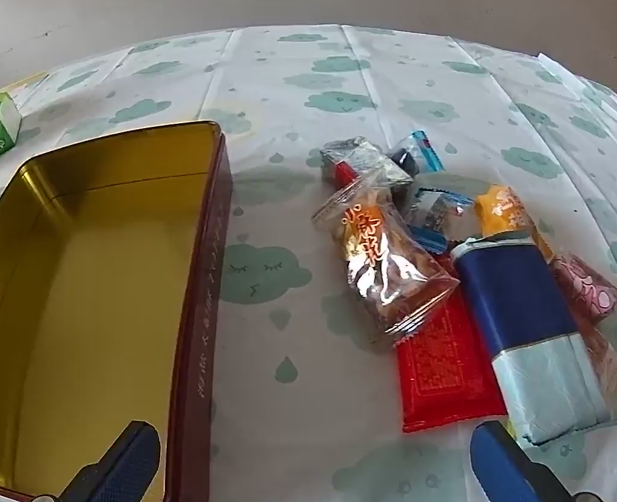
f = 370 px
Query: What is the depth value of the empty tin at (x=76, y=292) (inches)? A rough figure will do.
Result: 9 inches.
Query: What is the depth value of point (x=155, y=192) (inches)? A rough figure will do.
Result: 11 inches.
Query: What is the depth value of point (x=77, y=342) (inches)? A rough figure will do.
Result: 8 inches.
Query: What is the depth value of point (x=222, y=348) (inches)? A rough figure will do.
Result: 8 inches.
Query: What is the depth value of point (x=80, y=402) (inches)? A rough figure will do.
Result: 7 inches.
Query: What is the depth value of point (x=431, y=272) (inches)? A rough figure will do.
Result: 7 inches.
